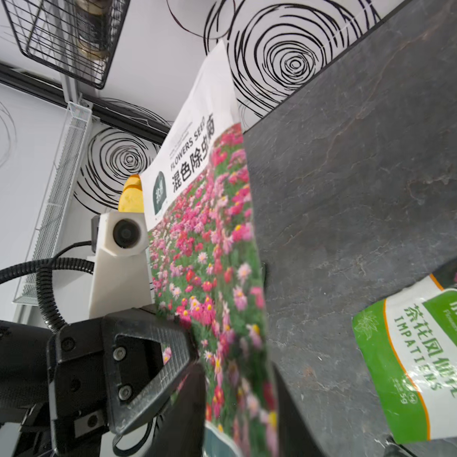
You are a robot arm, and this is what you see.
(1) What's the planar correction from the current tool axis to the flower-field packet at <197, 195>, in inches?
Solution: It's 0.8 in to the left and 1.7 in up.
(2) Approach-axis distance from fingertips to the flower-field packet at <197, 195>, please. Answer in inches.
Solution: Roughly 2.3 in ahead of the tips.
